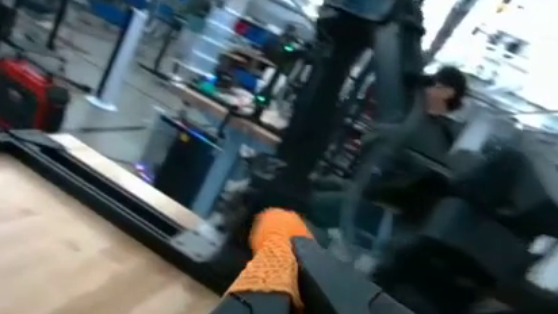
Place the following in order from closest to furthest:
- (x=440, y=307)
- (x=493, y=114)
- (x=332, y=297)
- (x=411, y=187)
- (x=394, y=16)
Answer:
(x=332, y=297) < (x=440, y=307) < (x=411, y=187) < (x=394, y=16) < (x=493, y=114)

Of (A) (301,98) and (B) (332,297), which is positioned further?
(A) (301,98)

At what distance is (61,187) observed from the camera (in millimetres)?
586

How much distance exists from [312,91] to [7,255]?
36.9cm

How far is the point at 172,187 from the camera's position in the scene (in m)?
2.41

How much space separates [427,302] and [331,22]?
34.0cm

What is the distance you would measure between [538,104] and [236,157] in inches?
133.03

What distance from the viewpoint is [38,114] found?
7.775ft

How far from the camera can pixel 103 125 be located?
346.5 centimetres

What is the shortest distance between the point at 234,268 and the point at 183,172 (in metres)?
1.88

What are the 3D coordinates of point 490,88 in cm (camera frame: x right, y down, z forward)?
(200.7, -64.4, 437.8)

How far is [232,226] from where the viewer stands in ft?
1.83

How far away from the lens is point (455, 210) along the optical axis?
0.29 meters

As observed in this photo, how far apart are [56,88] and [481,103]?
12.257ft

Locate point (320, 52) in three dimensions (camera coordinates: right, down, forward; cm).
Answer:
(4.6, -12.1, 52.1)

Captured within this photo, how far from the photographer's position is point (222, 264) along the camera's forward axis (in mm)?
556

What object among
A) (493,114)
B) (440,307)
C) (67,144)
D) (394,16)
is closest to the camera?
(440,307)

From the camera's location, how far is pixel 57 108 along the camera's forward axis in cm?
245.1

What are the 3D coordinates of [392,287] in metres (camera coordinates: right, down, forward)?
(0.070, 0.082, 0.276)

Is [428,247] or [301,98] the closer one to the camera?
[428,247]

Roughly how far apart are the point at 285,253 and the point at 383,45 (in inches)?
15.06

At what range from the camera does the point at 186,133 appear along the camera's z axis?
2.38 meters
